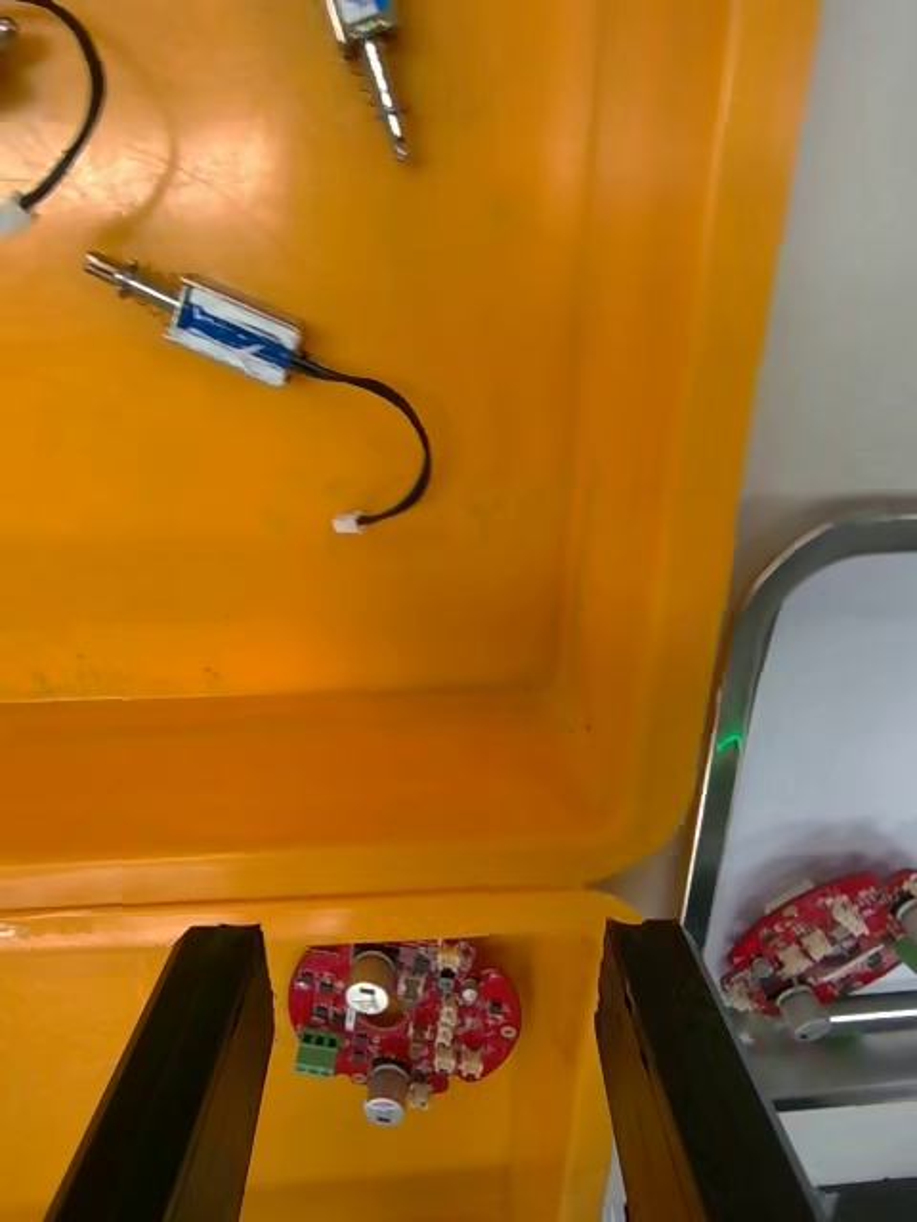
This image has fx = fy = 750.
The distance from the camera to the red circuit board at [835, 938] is 11.1 inches.
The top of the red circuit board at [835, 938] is 0.8 inches above the table.
